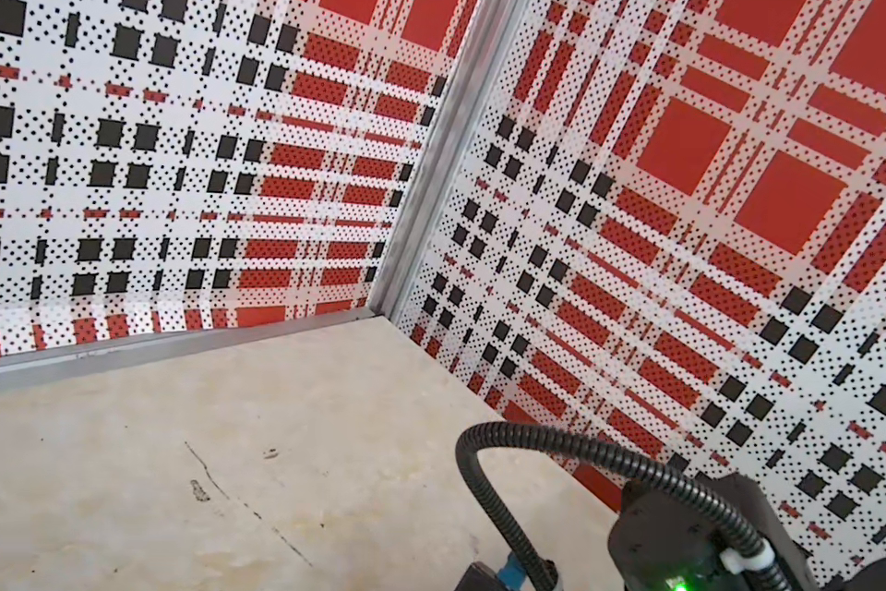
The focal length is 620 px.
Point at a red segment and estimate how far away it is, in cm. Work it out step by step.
Pixel: (786, 206)
Edges: (758, 183), (819, 220)
Span in the image = √((819 − 758)² + (220 − 183)²) = 71 px
True span ≈ 6.4 cm
Distance from the camera = focal length × true span / span in the image = 620 × 6.4 / 71 = 55.9 cm
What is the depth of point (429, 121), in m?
0.757
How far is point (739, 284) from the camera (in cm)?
63.1
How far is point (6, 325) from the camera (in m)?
0.528
